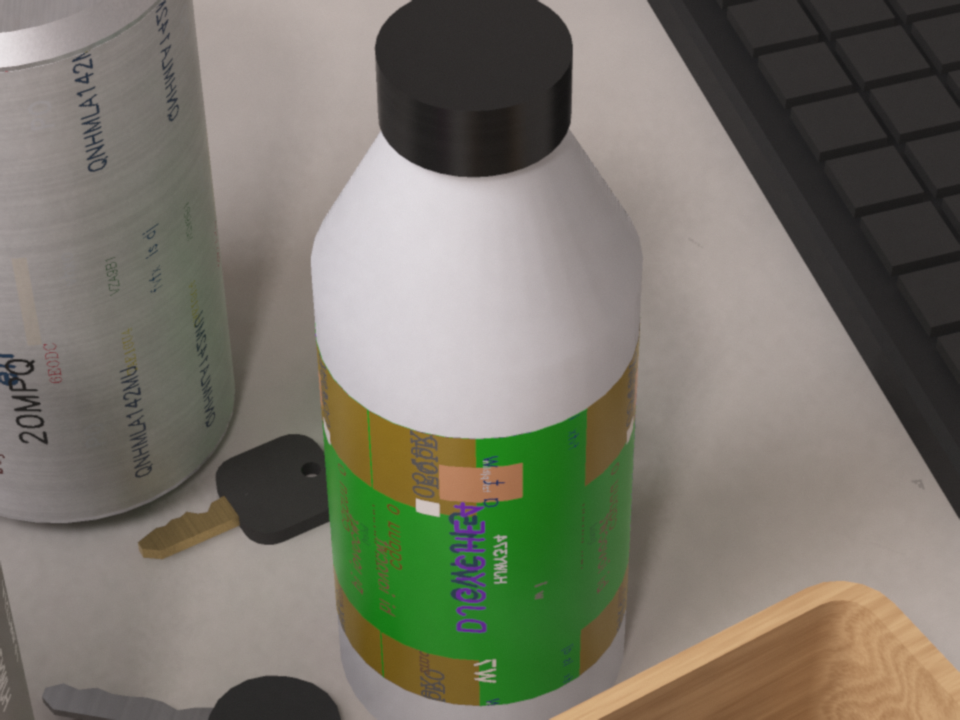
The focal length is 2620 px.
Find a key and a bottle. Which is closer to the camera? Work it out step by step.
Key: at (255, 499), depth ≈ 51.8 cm
Bottle: at (478, 378), depth ≈ 40.8 cm
Depths: 40.8 < 51.8
Closer: bottle
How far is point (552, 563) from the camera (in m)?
0.444
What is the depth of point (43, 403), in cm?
48.9
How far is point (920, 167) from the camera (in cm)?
56.6
